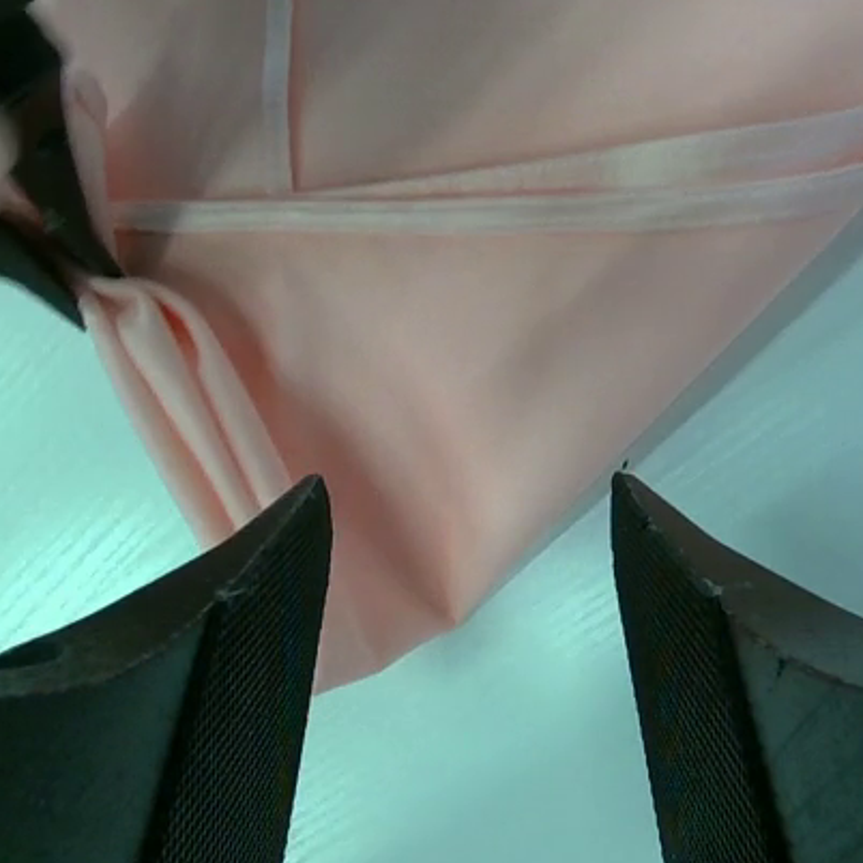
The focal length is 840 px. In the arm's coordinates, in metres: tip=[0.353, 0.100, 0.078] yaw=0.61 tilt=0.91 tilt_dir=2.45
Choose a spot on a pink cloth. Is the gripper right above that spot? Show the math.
Pink cloth: pixel (460, 153)
Going straight down, the gripper lands at: (554, 471)
Gap right in the image ≈ -0.024 m
Gap up in the image ≈ 0.083 m
Image right, in the arm's axes = (cos(yaw), sin(yaw)) = (cos(0.61), sin(0.61)) = (0.820, 0.573)
Image up, in the arm's axes = (-sin(yaw), cos(yaw)) = (-0.573, 0.820)
Move = gap right · image right + gap up · image up = -0.024 · (0.820, 0.573) + 0.083 · (-0.573, 0.820) = (-0.067, 0.054) m
Goal = tip + move = (0.353, 0.100) + (-0.067, 0.054) = (0.286, 0.154) m
Distance to move = √((-0.067)² + 0.054²) = 0.086 m
Lined up (within 0.02 m)? 0.086 ≥ 0.02, so no
